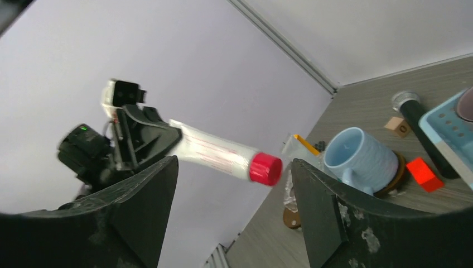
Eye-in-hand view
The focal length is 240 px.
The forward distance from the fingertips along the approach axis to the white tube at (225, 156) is 2.4 inches.
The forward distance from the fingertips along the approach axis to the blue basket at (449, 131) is 6.2 inches.
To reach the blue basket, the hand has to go right.
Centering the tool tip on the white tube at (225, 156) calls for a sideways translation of 0.4 inches to the left.
